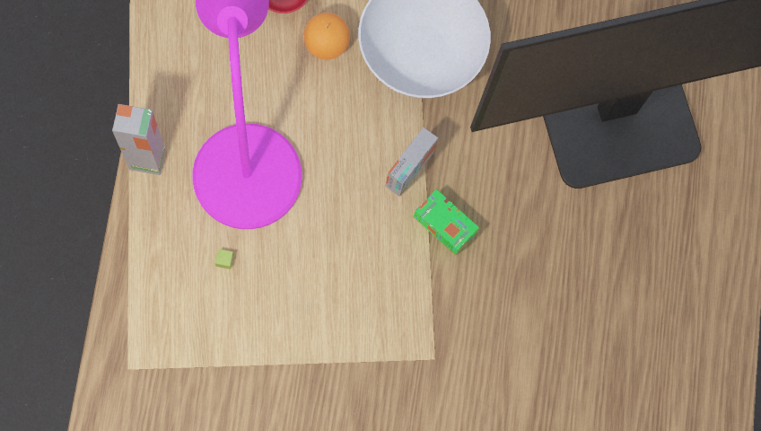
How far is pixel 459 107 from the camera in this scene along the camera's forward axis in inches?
80.53

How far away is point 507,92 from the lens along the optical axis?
5.732 ft

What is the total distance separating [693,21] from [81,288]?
1394 mm

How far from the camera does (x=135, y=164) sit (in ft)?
6.42

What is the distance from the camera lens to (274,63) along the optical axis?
2.04 metres

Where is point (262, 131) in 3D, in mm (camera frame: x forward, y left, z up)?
(1998, 174, 123)

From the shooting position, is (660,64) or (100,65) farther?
(100,65)

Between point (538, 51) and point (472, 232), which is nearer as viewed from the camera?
point (538, 51)

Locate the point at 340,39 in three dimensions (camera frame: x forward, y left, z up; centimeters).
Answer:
(200.0, 5.9, 26.0)

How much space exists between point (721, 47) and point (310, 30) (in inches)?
23.32

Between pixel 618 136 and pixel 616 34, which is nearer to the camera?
pixel 616 34

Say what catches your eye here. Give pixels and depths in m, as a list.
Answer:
- monitor (623, 81): 1.828 m

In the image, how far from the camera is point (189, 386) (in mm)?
1918

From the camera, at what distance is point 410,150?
6.380 ft

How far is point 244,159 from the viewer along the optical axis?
1.90m

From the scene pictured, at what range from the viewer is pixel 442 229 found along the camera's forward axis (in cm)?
195.9

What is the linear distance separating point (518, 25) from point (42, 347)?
1117 millimetres

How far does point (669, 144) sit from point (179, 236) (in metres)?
0.74
